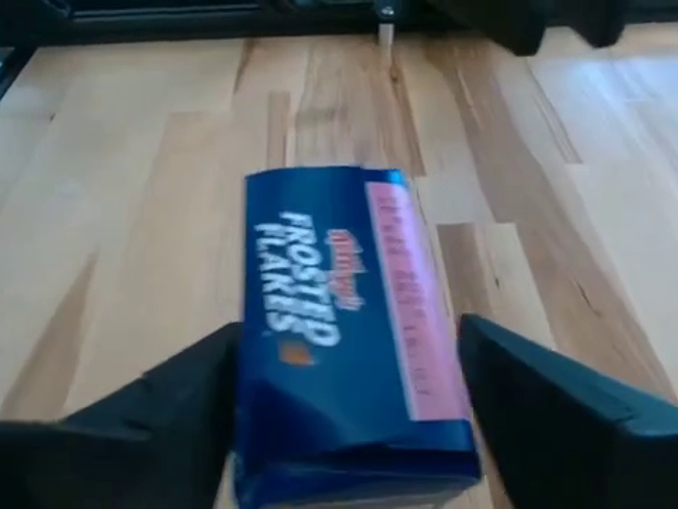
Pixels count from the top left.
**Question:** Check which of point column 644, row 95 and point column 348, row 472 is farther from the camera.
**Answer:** point column 644, row 95

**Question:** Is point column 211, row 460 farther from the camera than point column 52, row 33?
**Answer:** no

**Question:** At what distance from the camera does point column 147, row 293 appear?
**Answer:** 23.4 cm

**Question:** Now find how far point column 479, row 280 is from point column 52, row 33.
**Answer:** 40.7 cm

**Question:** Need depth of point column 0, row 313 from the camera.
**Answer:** 22.5 cm

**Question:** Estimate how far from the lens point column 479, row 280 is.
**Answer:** 24.1 cm

